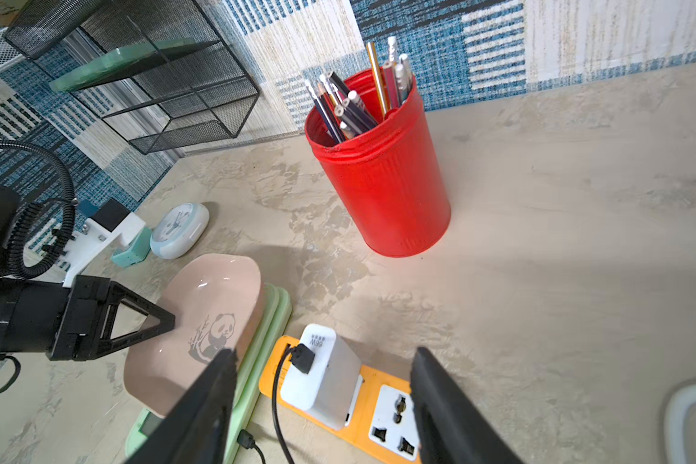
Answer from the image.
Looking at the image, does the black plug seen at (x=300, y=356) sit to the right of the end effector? nope
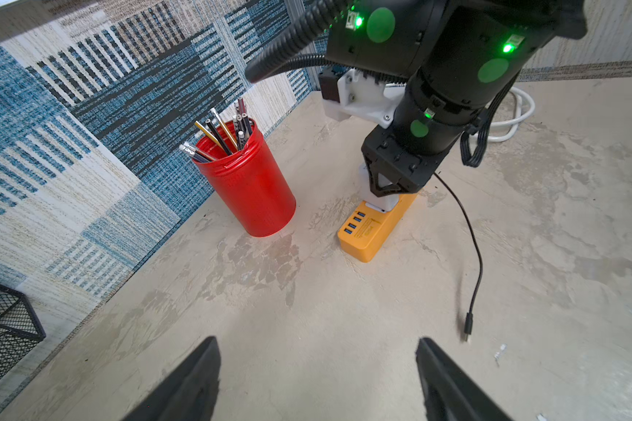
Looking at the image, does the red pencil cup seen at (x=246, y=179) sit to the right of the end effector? nope
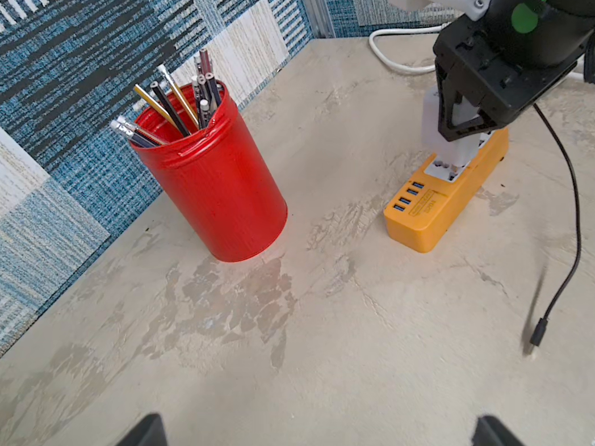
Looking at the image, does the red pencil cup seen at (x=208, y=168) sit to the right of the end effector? nope
